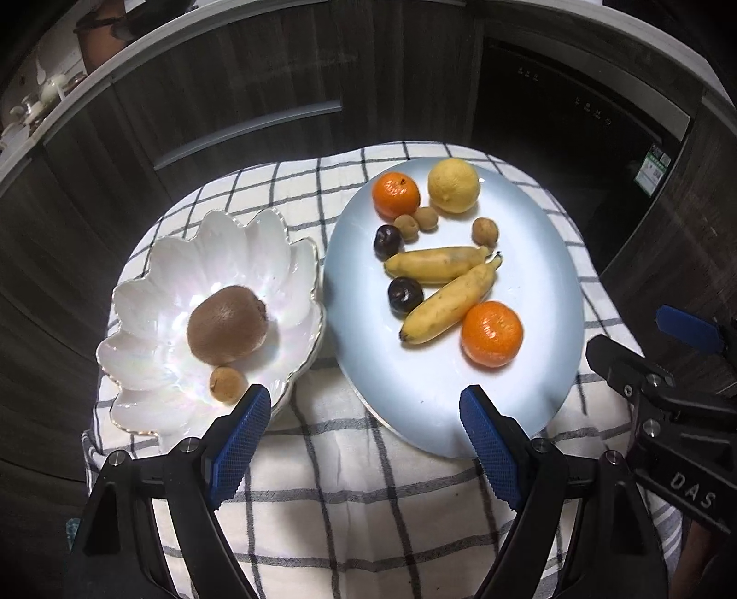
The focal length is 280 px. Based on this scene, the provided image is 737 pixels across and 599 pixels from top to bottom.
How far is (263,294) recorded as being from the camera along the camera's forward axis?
0.236 metres

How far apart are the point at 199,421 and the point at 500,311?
227 millimetres

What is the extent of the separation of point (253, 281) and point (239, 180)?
0.690 ft

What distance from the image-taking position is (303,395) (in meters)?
0.194

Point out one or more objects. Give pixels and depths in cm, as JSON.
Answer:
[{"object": "lemon", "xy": [454, 185], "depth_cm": 23.7}, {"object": "white checked cloth", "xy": [350, 498], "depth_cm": 15.7}, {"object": "white petal-shaped bowl", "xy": [152, 295], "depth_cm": 20.7}, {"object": "pale blue oval plate", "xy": [530, 295], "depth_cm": 22.1}, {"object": "kiwi", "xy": [228, 325], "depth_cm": 17.1}]

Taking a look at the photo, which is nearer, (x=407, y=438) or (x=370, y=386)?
(x=407, y=438)

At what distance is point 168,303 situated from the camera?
22.0 centimetres

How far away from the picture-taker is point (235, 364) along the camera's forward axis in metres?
0.204

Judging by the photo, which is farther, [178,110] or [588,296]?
[178,110]

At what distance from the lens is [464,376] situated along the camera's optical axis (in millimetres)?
194

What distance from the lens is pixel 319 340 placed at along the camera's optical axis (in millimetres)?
151

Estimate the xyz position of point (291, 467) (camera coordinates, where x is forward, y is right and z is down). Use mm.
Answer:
(169, -50, 106)

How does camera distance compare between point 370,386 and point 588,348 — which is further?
point 370,386

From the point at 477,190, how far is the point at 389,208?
91mm

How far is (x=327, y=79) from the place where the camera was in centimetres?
54.9

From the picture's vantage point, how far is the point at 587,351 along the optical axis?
4.47 inches

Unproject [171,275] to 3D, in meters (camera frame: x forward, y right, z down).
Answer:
(0.219, -0.182, -0.036)

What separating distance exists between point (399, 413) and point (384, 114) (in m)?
0.815
